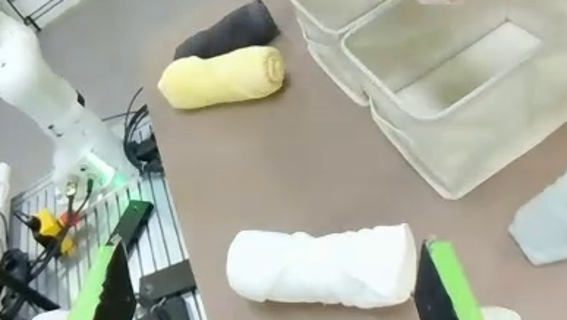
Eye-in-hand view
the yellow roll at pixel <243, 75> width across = 78 mm
